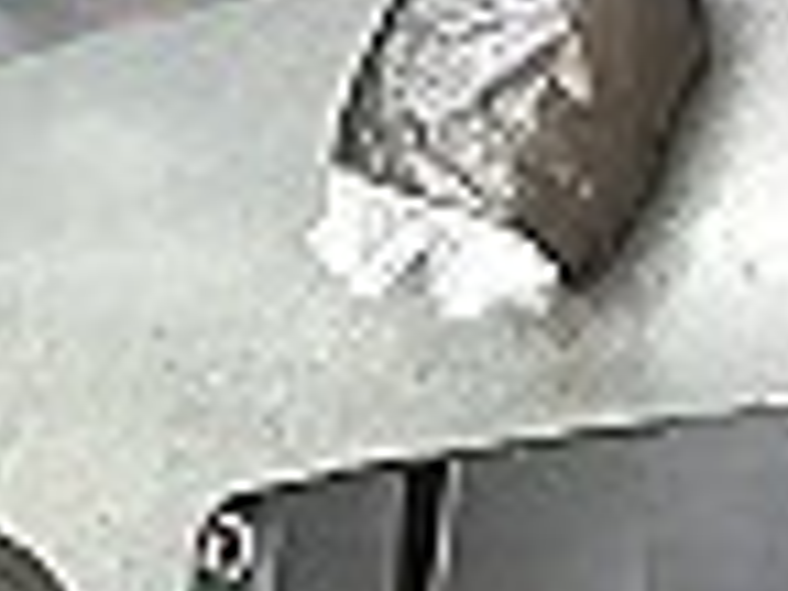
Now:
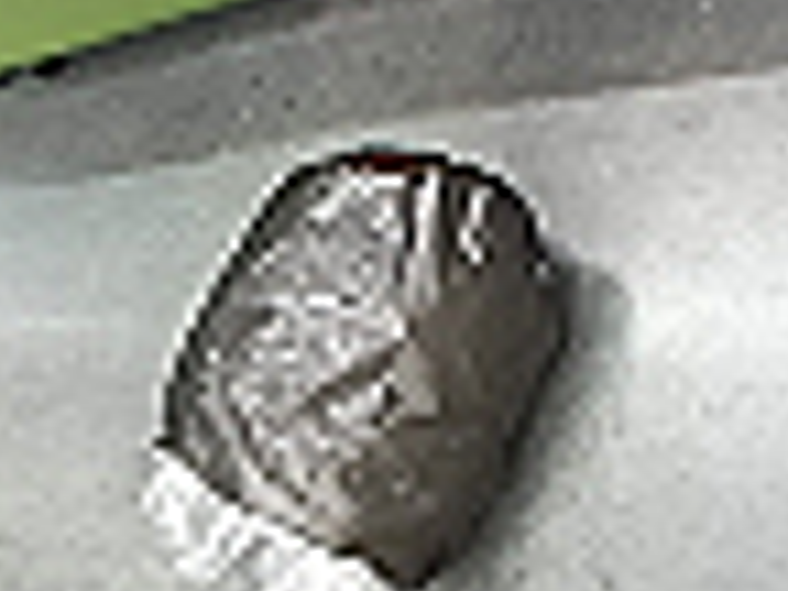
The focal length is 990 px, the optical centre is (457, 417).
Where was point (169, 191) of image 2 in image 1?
out of view
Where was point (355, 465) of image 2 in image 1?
[526, 148]
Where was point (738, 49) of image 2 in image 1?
out of view
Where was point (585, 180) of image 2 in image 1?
out of view
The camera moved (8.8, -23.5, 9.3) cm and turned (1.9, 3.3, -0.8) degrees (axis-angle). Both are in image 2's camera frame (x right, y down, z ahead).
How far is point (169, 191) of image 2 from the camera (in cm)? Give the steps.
Match in image 1: out of view, so can't triangulate
Depth by eye ≈ 120.2 cm
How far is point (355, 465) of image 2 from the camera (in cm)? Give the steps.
Match in image 1: (526, 148)
Lens distortion: small
Corrected for the turn = (526, 148) rotated by (-1.9, -3.3, 0.8) degrees = (472, 184)
Parallax in y = 184 - 465 = -281 px
Pixels from centre = 184 - 417 = -233 px
Depth = (focal length * move down - pixels from centre * move ahead) / parallax = (990 * (-23.5) - (-233) * 9.3) / (-281) = (-23265 - (-2166.9)) / (-281) = -21098.1 / (-281) = 75.1 cm
